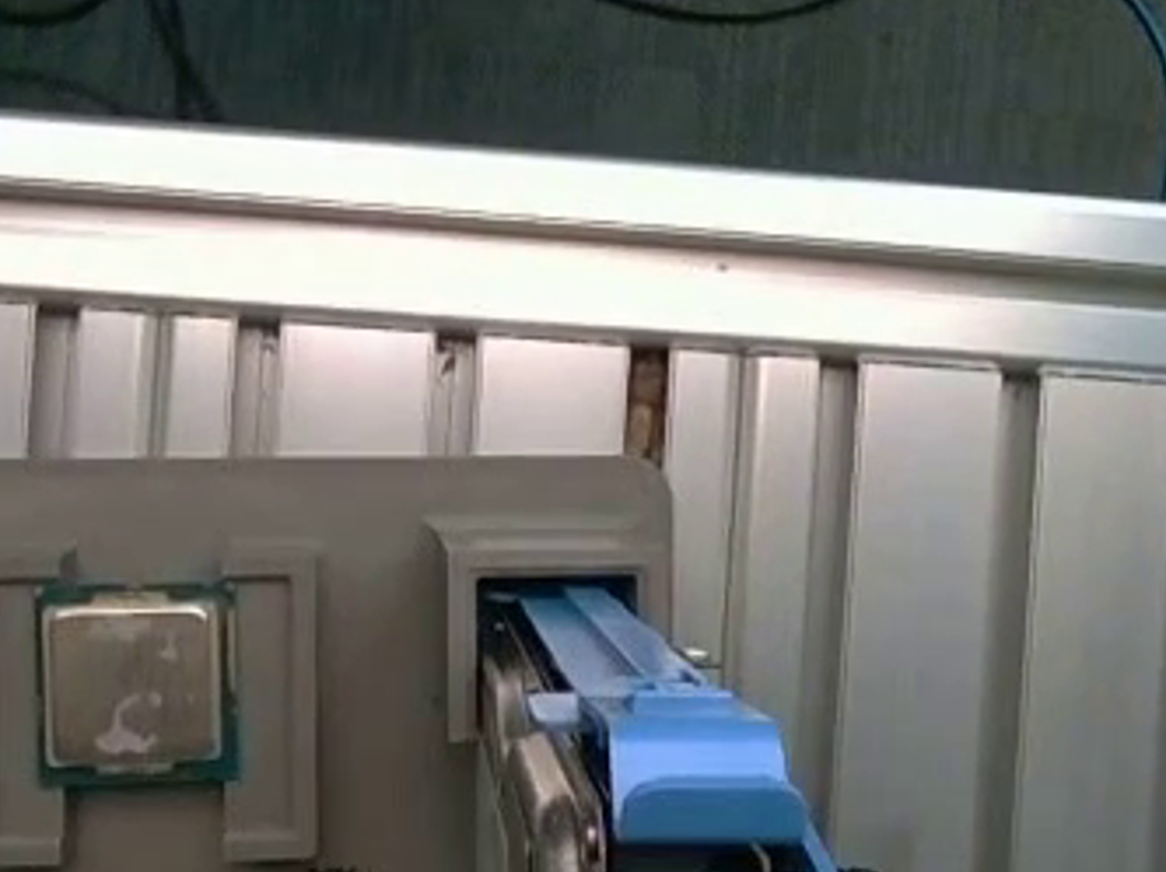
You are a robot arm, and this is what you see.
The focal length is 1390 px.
Input: Quick one: is the square silver processor chip under 20 millimetres wide?
(A) No
(B) Yes
Output: (A) No
